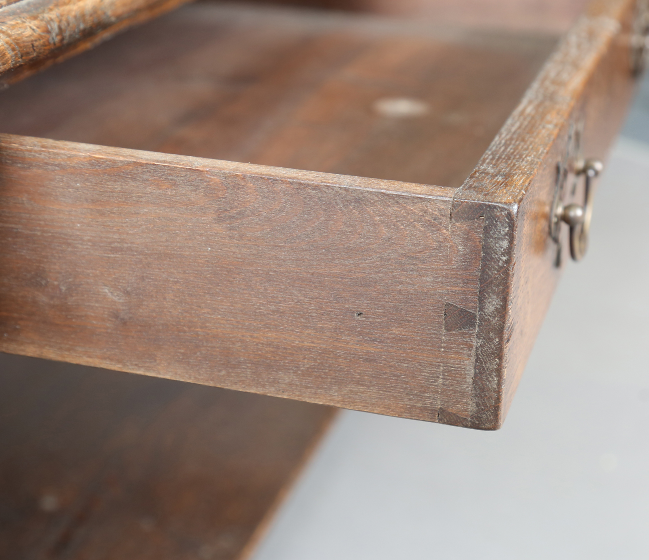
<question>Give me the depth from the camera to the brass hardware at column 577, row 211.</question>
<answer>0.621 m.</answer>
